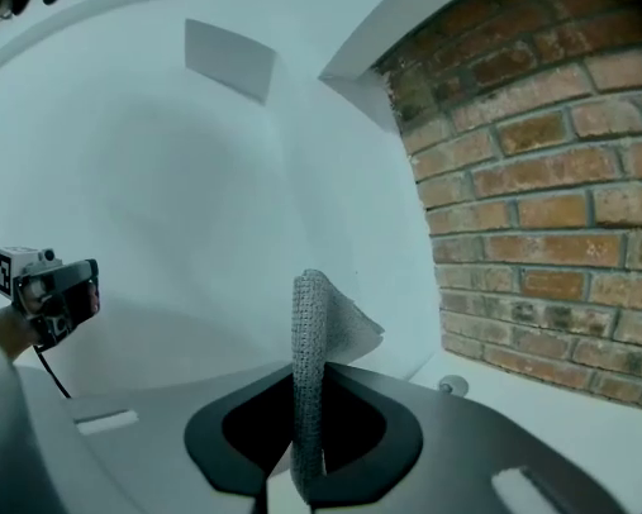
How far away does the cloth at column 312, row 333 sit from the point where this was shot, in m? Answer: ~0.082 m
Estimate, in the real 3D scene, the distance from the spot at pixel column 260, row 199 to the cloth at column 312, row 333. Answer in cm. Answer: ~37.7 cm
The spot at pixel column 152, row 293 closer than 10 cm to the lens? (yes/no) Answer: no
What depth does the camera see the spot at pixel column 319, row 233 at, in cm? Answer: ~39.5 cm
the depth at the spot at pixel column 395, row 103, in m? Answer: ~0.336 m
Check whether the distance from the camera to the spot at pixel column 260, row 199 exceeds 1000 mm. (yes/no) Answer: no
